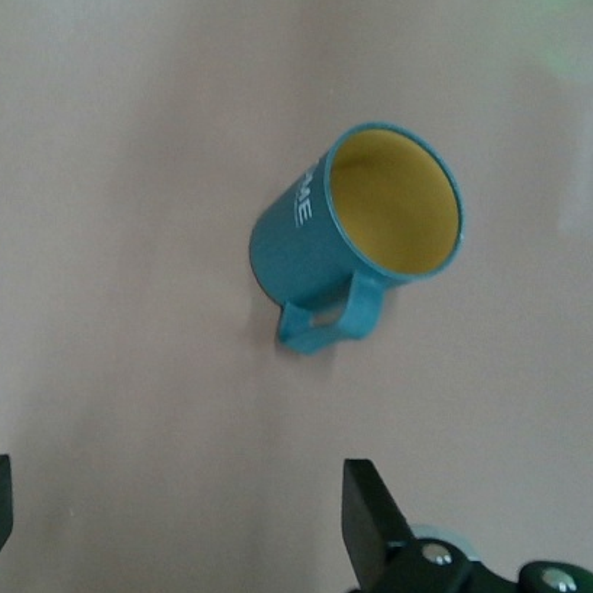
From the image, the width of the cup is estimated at 3 in.
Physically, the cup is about 5 in in length.
